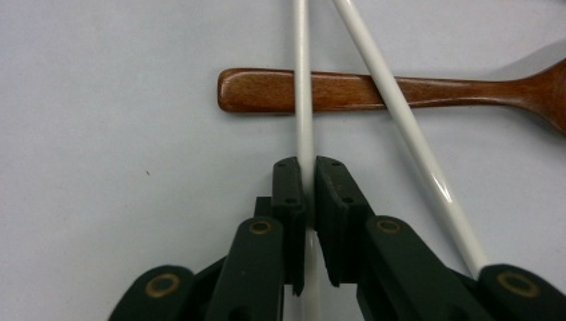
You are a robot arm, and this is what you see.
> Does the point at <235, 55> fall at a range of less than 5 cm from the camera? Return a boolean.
false
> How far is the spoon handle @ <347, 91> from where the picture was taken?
about 10.4 cm
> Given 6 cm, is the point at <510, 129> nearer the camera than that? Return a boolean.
false
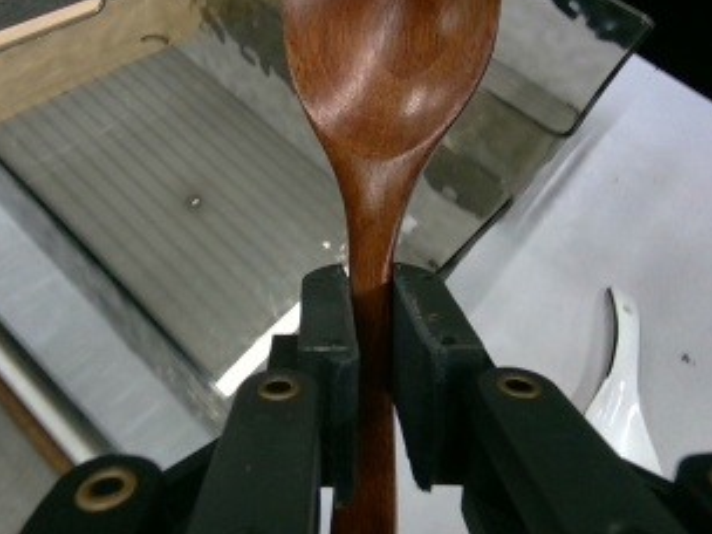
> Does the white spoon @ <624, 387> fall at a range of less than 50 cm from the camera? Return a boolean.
true
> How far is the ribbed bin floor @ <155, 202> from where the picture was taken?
about 26.8 cm
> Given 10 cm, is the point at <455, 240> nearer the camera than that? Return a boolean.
false
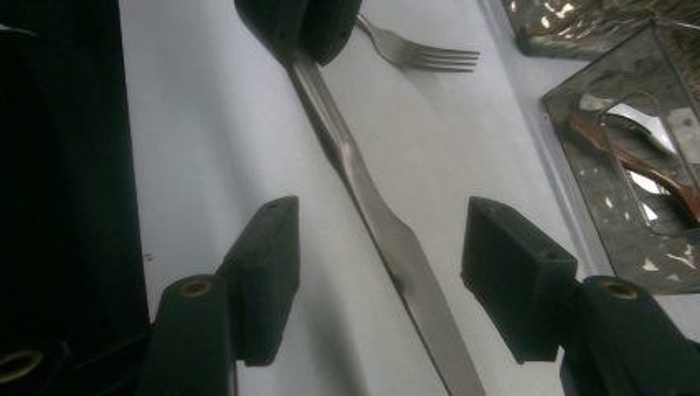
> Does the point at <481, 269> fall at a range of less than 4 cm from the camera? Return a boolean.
false
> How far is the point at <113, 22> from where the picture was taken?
about 16.4 cm
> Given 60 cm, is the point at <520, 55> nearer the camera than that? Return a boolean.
true
